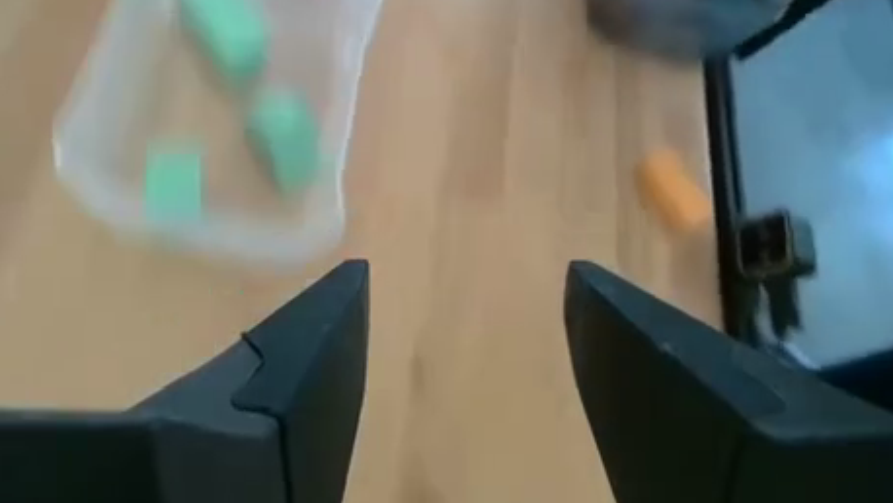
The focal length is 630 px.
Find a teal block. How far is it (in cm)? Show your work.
Position in the image: (225, 18)
Edge pixels: (201, 42), (255, 3)
Span in the image = √((255 − 201)² + (42 − 3)²) = 67 px
Real span ≈ 4.2 cm
Depth = focal length × real span ÷ span in the image = 630 × 4.2 ÷ 67 = 39.5 cm
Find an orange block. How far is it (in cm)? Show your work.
Position in the image: (669, 188)
Edge pixels: (648, 158), (697, 226)
Span in the image = √((697 − 648)² + (226 − 158)²) = 84 px
Real span ≈ 6.5 cm
Depth = focal length × real span ÷ span in the image = 630 × 6.5 ÷ 84 = 48.8 cm
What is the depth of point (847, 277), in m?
1.761
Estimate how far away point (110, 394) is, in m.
0.322
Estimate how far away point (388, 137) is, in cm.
44.2
